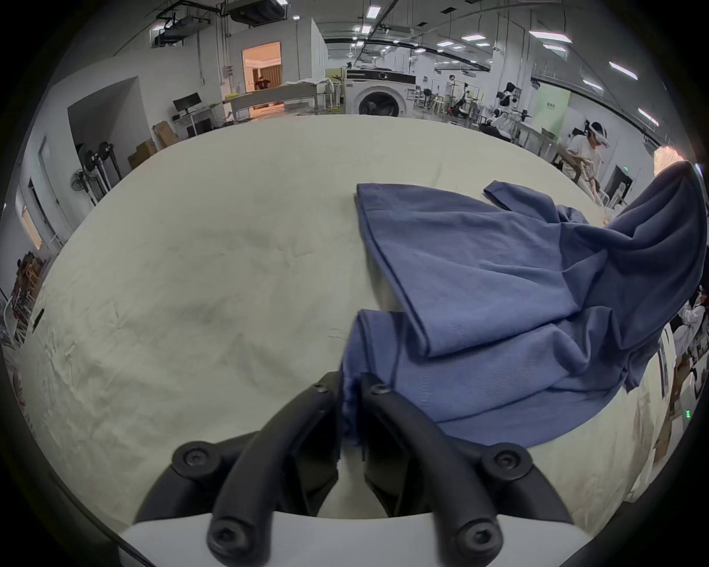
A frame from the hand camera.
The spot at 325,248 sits 19.5 centimetres from the camera.
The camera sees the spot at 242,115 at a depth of 425.6 centimetres.
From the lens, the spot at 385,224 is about 22.5 centimetres away.
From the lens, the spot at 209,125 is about 335.8 centimetres away.
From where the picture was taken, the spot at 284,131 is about 47.7 centimetres away.
